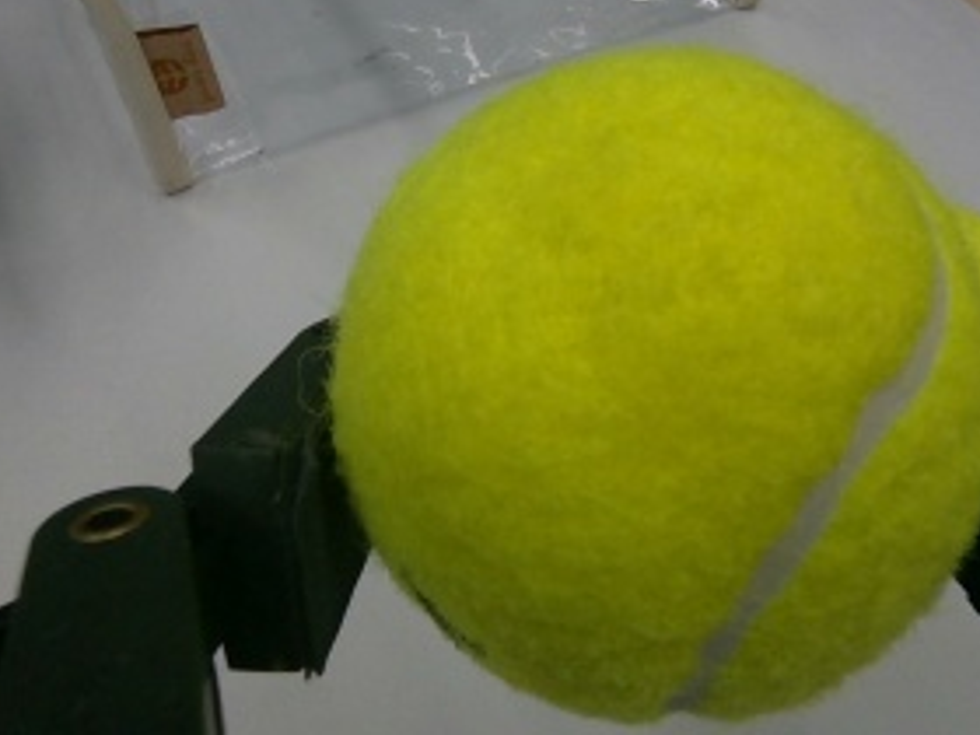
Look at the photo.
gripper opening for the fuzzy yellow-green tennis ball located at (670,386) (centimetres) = 5.5
